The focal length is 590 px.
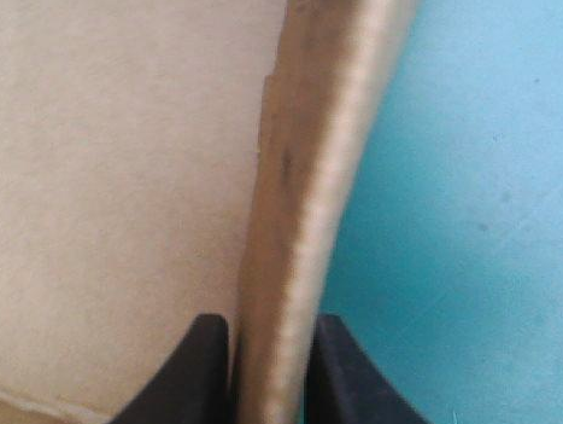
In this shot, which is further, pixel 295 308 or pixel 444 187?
pixel 444 187

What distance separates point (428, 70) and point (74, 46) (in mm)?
99

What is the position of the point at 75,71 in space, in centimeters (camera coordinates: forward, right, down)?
(16.7, -5.9, -4.0)

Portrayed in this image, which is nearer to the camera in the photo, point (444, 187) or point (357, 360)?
point (357, 360)

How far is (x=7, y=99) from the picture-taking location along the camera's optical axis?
17.1 cm

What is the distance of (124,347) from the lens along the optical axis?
0.173 m

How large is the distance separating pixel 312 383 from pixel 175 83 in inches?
3.72

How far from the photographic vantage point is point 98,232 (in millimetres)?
170

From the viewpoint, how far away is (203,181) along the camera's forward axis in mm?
164

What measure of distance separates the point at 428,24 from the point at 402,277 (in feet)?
0.225

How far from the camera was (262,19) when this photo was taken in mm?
159

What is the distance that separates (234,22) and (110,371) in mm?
106

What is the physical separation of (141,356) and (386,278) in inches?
2.91

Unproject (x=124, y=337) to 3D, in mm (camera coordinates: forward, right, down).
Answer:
(172, -45, 36)

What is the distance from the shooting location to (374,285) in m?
0.169

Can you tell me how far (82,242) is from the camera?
172mm

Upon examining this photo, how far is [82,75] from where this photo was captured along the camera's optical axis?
16.7 centimetres

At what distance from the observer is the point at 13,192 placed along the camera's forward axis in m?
0.172

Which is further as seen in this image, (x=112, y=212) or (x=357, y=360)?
(x=112, y=212)

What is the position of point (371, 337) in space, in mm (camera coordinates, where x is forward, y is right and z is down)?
(171, 26, 36)

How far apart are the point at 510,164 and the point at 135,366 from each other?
4.67 inches
